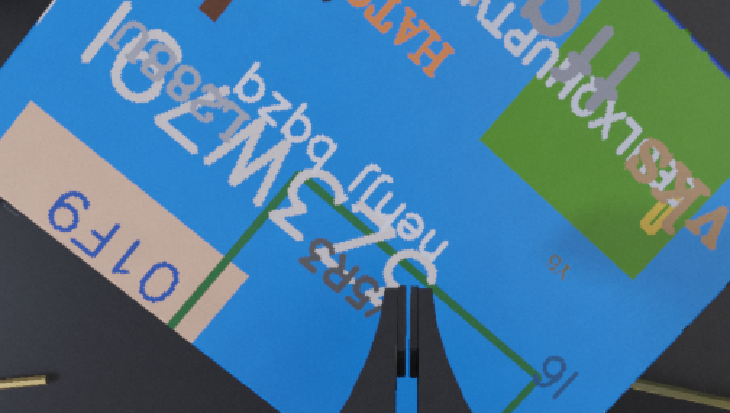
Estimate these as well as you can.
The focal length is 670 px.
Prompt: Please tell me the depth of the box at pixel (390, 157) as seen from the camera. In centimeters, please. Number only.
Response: 15.0

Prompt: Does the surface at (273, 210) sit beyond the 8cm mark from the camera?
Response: Yes.

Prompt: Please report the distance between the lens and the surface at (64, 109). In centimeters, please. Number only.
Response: 15.0

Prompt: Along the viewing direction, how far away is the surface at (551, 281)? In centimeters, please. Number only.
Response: 15.3

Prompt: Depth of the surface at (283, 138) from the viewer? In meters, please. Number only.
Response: 0.150

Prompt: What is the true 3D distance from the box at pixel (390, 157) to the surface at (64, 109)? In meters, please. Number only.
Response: 0.070

